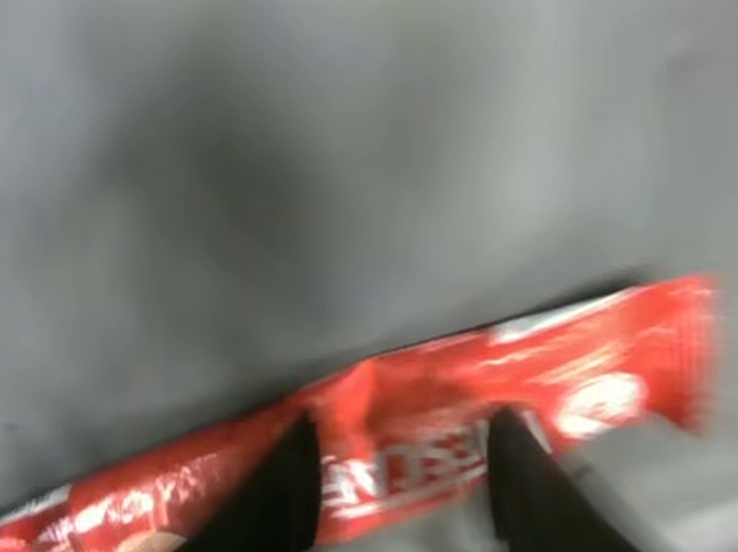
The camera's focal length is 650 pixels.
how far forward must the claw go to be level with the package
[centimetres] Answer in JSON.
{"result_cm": 2.4}
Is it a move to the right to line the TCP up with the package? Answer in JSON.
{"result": true}
